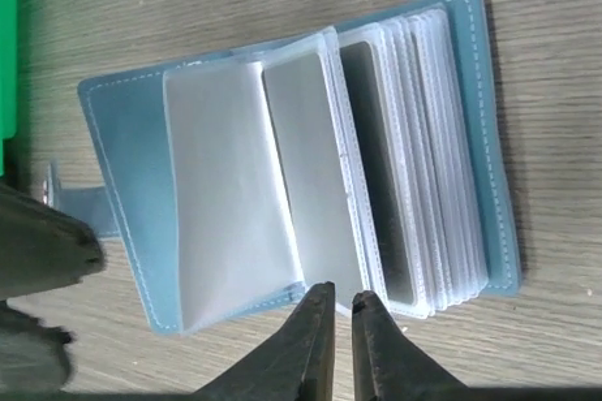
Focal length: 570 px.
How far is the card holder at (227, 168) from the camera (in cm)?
21.1
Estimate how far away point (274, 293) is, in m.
0.23
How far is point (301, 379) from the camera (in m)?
0.09
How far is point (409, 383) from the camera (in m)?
0.08
